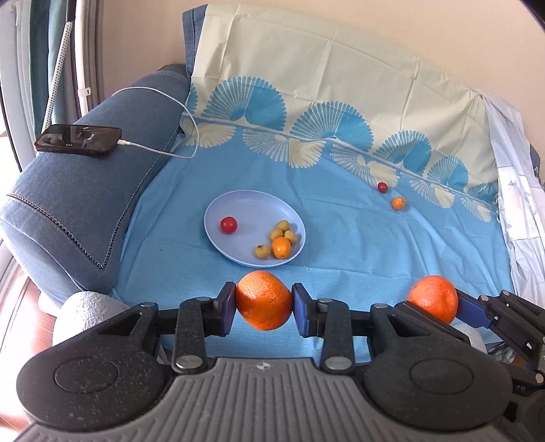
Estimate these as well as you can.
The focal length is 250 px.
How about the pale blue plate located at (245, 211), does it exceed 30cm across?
no
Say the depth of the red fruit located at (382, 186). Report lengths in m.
approx. 0.668m
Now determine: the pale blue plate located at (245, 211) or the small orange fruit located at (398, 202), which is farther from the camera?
the small orange fruit
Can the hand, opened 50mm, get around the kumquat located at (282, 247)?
yes
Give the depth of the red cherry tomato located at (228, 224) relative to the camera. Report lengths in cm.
approx. 45.0cm
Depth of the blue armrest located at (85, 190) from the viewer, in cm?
approx. 28.7cm
